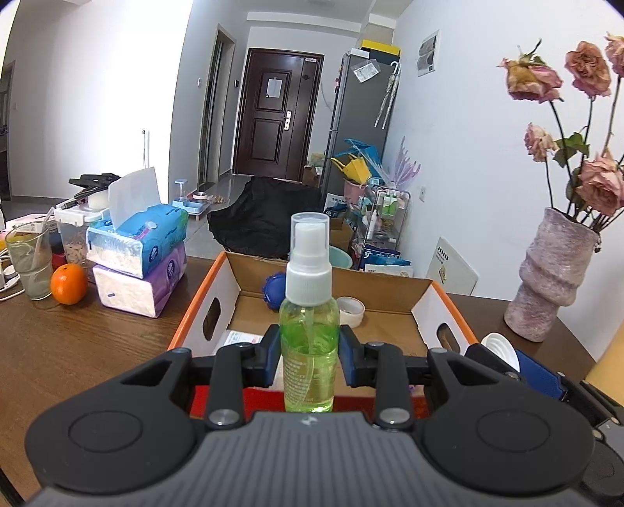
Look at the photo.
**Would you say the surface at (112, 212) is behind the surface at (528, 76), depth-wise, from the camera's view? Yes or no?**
yes

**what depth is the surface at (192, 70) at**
Roughly 7.3 ft from the viewpoint.

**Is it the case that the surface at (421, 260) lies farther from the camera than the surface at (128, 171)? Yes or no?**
no

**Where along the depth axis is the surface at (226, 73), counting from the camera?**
Looks like 10.5 ft.

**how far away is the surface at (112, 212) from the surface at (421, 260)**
Approximately 5.2 ft.

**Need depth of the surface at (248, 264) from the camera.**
It's roughly 1.4 ft from the lens.

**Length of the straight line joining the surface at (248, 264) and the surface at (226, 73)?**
It's about 12.8 ft.

